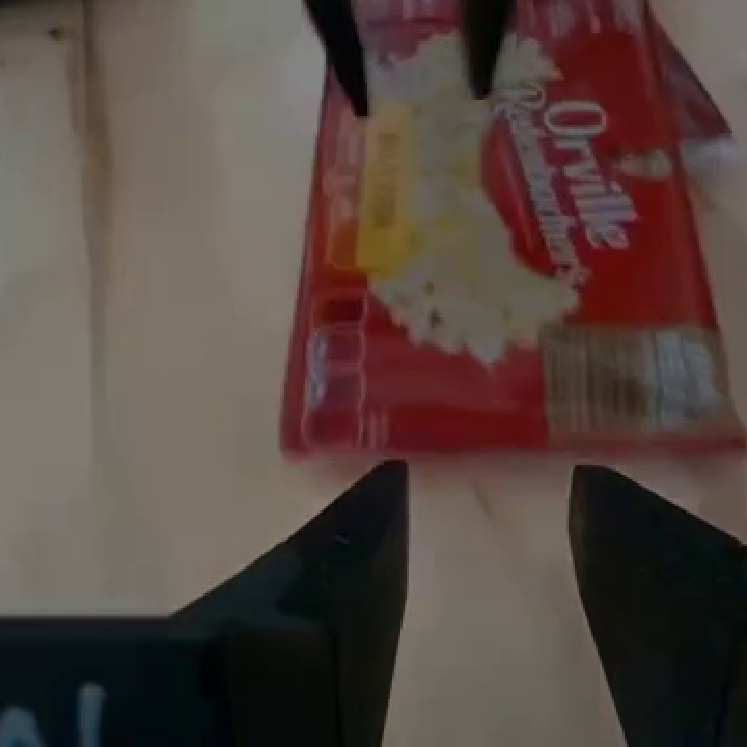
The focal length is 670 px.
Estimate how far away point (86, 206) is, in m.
0.233
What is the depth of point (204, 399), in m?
0.181
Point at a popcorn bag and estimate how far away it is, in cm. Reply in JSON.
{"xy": [509, 330], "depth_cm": 16.3}
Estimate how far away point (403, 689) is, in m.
0.135
